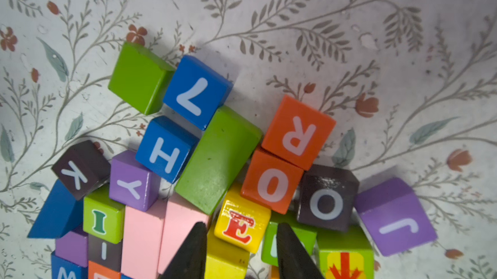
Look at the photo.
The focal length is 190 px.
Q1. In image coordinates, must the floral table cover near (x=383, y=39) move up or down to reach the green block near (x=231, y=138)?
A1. down

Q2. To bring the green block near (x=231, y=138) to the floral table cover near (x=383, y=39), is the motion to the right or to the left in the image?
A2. right

